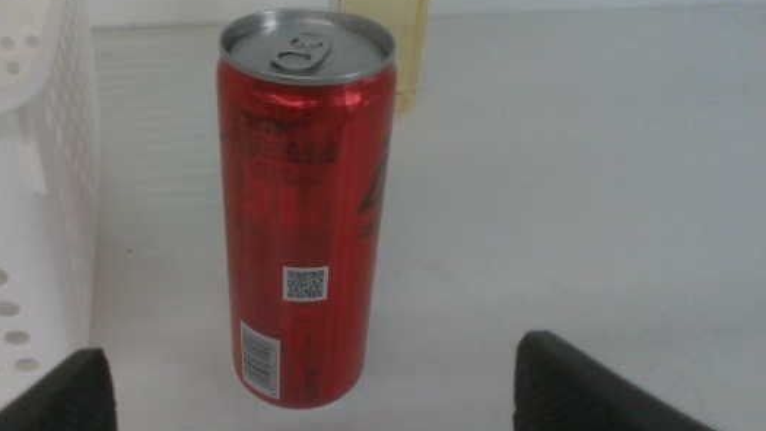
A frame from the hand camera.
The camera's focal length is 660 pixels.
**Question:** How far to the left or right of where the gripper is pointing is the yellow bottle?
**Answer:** 5.3 cm to the right

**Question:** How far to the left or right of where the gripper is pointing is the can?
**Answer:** 0.1 cm to the left

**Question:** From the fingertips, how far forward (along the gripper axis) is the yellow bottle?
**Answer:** about 34.0 cm

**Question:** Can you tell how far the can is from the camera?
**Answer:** about 20.1 cm

